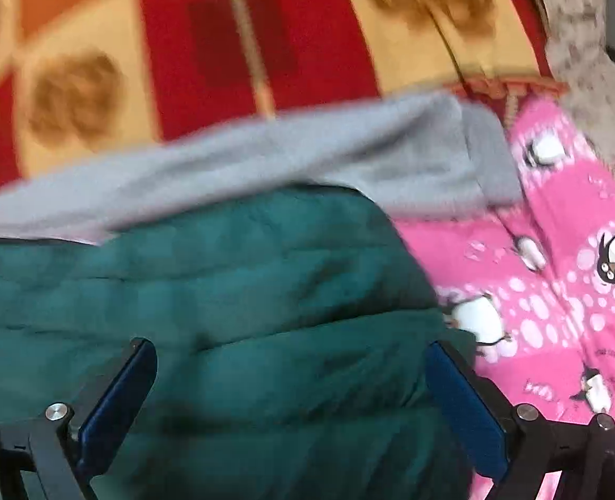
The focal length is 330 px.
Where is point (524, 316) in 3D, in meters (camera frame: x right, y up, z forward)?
(0.156, -0.047, 0.192)

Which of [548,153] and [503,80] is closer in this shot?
[548,153]

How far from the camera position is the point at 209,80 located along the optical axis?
1.121 feet

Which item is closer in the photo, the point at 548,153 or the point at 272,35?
the point at 548,153

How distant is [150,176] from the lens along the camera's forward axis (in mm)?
311

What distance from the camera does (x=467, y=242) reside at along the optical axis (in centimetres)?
25.4

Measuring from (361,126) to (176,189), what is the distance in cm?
19.2

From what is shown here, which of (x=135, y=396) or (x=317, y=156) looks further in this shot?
(x=317, y=156)

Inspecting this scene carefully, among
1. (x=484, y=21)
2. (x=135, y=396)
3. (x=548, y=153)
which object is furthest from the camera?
(x=484, y=21)

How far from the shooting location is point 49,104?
34.0 centimetres

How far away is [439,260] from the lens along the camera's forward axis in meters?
0.243

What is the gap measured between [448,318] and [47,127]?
56.0 centimetres

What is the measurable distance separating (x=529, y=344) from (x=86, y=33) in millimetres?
611

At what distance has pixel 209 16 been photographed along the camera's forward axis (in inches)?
12.37

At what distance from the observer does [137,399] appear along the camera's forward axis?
0.091 meters

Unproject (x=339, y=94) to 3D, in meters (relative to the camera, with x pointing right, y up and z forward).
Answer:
(0.039, 0.177, 0.342)

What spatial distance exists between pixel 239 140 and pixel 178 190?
82 millimetres

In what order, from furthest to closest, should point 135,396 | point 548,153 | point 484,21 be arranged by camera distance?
point 484,21 → point 548,153 → point 135,396

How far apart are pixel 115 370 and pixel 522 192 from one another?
0.331 meters

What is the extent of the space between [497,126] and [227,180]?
0.278 meters

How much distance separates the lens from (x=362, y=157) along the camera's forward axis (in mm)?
307

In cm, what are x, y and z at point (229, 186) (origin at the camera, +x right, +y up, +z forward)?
(-7.4, 6.1, 30.0)

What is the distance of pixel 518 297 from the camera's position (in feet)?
0.670
